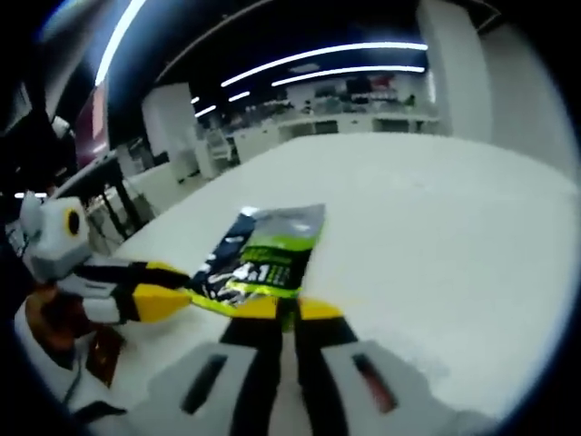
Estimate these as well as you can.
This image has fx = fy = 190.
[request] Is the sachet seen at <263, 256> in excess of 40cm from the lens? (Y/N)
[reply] N
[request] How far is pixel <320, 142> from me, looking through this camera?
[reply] 66.8cm
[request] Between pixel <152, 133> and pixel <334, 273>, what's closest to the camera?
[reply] Pixel <334, 273>
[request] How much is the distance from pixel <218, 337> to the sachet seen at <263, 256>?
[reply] 9.1cm
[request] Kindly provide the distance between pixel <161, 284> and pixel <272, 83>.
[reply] 496.7cm
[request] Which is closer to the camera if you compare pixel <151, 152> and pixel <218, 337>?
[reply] Pixel <218, 337>
